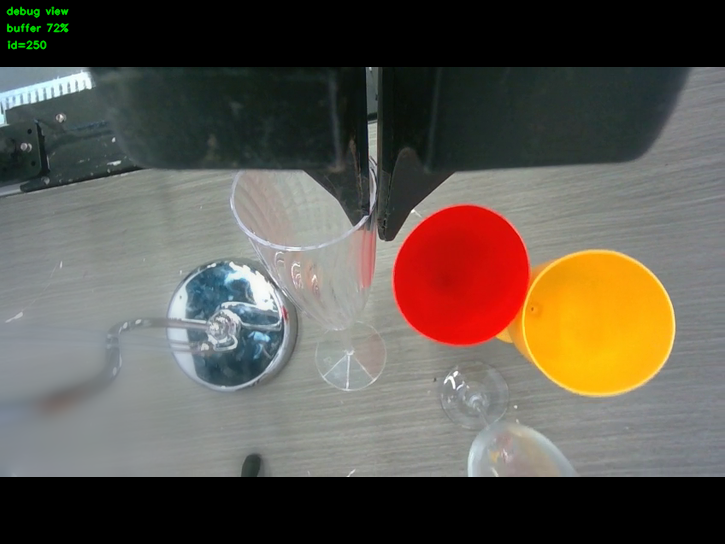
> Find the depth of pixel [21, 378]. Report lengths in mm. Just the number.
450
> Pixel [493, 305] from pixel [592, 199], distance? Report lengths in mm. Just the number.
222
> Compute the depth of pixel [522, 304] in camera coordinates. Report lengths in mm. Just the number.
216
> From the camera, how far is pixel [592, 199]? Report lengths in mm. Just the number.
369
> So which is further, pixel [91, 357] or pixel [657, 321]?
pixel [91, 357]
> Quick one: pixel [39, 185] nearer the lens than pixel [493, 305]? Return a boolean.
False
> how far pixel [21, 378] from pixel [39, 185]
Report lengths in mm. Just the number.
240
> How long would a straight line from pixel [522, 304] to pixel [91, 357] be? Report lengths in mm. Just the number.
482
